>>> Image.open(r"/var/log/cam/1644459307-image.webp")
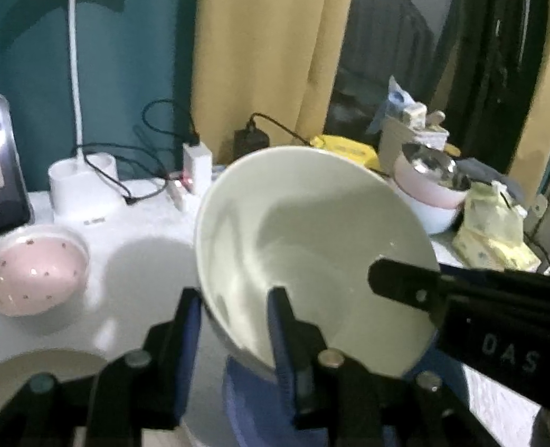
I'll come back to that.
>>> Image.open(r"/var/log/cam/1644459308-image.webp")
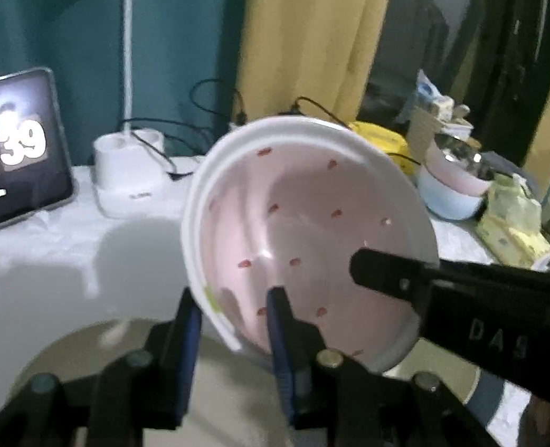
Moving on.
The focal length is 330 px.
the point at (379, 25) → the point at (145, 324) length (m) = 0.50
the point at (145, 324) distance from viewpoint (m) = 0.21
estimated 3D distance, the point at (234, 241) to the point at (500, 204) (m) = 0.42
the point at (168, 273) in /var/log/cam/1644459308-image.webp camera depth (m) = 0.31
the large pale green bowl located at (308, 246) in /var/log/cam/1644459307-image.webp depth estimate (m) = 0.20
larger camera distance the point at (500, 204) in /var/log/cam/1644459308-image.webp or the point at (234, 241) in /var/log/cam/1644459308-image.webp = point at (500, 204) in /var/log/cam/1644459308-image.webp
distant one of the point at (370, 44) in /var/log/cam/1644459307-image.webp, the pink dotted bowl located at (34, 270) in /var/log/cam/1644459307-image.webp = point at (370, 44) in /var/log/cam/1644459307-image.webp
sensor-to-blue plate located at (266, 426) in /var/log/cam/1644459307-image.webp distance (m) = 0.19
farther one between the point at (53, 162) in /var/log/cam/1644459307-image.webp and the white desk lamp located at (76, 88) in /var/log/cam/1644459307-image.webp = point at (53, 162) in /var/log/cam/1644459307-image.webp
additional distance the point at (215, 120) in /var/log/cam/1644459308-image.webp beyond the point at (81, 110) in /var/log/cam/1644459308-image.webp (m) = 0.12
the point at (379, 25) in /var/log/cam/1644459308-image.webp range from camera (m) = 0.42
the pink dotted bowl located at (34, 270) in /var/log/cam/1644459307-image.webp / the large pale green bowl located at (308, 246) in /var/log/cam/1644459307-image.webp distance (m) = 0.28
